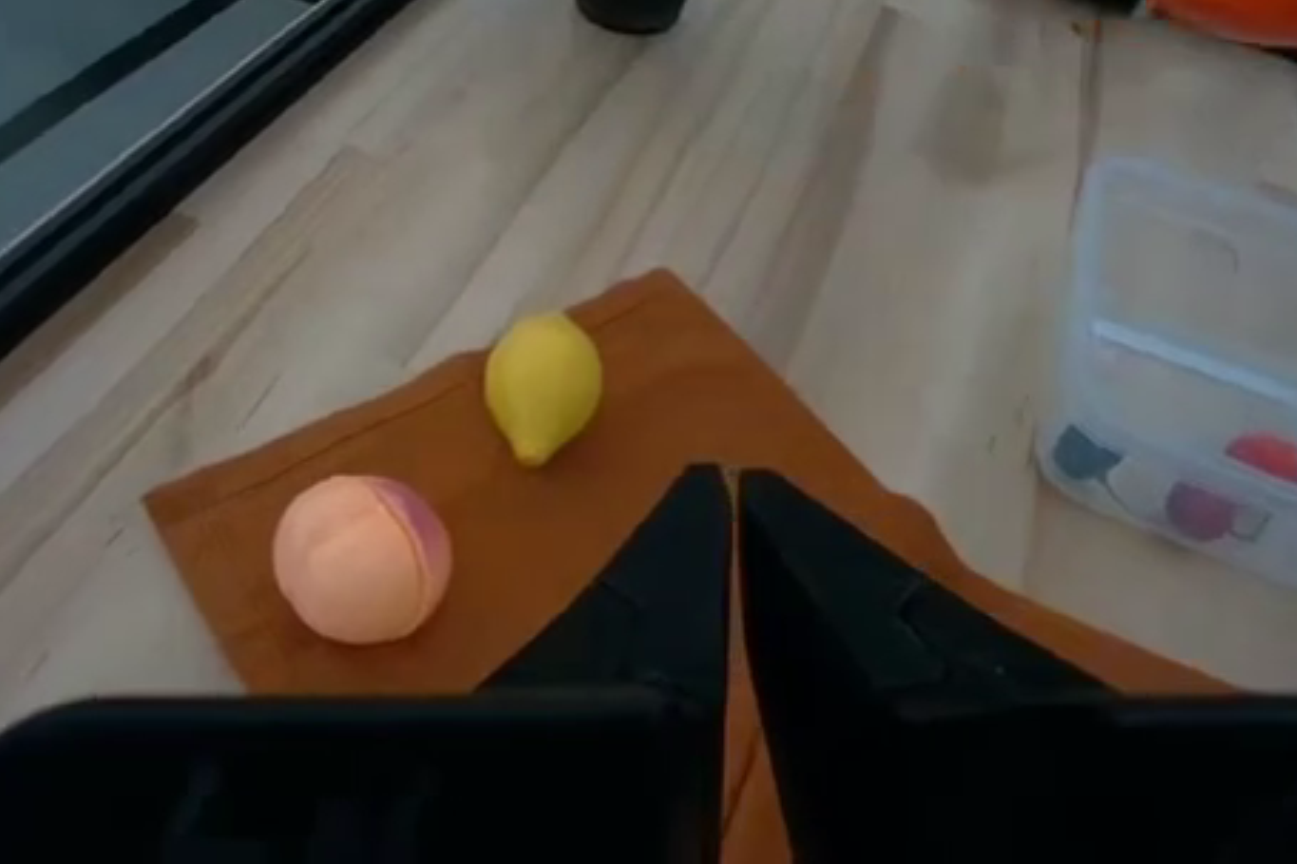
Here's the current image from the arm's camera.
The lemon: how wide?
Answer: It measures about 4.7 cm.
What is the distance between the camera and the lemon?
Answer: 33.4 cm, roughly.
